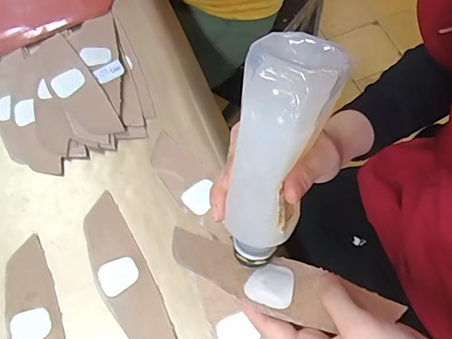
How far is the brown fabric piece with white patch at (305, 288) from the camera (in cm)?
30.0
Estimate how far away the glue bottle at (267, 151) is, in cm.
25.4
